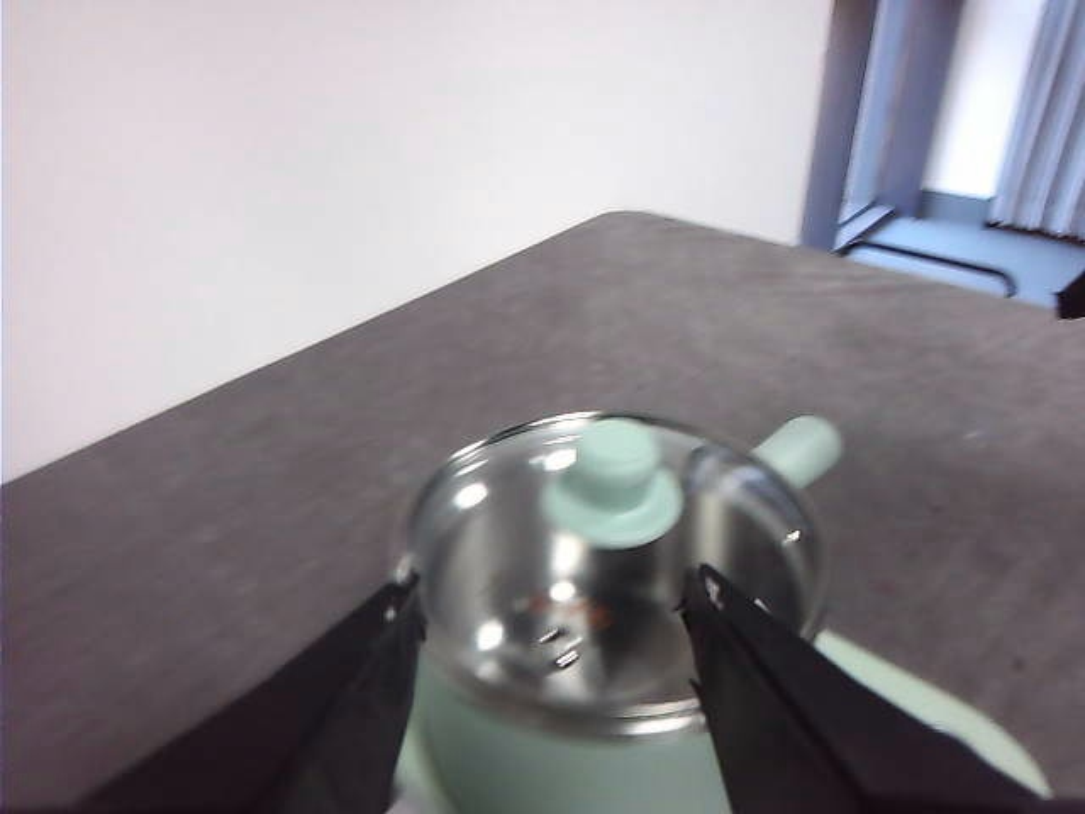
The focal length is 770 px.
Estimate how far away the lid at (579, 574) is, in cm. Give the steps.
True span ≈ 14.5 cm
Opposite edges: (421, 574), (823, 574)
Span in the image = 823 − 421 = 402 px
Distance from the camera = focal length × true span / span in the image = 770 × 14.5 / 402 = 27.8 cm
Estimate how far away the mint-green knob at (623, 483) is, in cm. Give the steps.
True span ≈ 4.3 cm
Opposite edges: (587, 540), (654, 438)
Span in the image = √((654 − 587)² + (540 − 438)²) = 122 px
Distance from the camera = focal length × true span / span in the image = 770 × 4.3 / 122 = 27.1 cm
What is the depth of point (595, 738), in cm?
22.9
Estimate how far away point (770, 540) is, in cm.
28.7
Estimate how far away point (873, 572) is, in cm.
47.0
